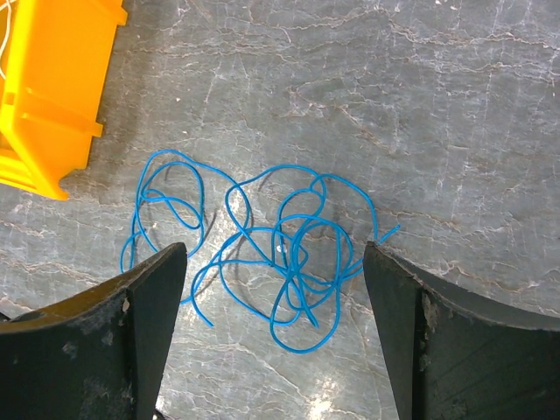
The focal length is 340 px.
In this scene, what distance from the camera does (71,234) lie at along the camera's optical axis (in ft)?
0.887

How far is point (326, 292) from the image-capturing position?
0.230 m

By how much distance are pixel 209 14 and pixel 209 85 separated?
54mm

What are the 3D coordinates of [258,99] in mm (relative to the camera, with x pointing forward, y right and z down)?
(244, -14, -79)

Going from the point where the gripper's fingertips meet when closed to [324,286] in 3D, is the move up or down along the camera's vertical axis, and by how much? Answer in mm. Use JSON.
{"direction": "down", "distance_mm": 33}

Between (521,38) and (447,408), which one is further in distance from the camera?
(521,38)

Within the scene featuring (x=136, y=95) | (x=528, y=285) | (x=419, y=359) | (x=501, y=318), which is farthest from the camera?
(x=136, y=95)

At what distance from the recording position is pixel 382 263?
12.6cm

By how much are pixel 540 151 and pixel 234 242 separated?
204 mm

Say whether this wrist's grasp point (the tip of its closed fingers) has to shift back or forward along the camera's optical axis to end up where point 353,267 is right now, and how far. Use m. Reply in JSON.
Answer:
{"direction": "forward", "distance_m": 0.077}

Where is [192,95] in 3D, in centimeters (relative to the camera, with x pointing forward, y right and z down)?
(25.4, -6.4, -8.5)

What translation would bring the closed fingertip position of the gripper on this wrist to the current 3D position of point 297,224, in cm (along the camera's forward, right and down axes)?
(8.6, 1.5, -0.9)

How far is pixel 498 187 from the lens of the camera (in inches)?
8.34

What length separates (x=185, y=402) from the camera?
247 millimetres

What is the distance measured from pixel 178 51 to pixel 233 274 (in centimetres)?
17.2

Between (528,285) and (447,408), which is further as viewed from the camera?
(528,285)

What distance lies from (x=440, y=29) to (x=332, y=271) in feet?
0.572

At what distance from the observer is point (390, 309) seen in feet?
0.385

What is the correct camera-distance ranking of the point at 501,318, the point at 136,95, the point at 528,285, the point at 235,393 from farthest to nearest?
the point at 136,95, the point at 235,393, the point at 528,285, the point at 501,318

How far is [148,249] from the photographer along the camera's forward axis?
25.7cm

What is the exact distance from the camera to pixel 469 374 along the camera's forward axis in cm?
7.0

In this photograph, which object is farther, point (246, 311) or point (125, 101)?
point (125, 101)

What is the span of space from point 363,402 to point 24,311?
0.896 feet

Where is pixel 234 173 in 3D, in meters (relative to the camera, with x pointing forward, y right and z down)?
(0.246, -0.032, -0.026)

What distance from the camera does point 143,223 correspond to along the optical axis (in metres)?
0.258

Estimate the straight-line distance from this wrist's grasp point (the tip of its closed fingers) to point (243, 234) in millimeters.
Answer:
96

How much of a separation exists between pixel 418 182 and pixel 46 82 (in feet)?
0.796
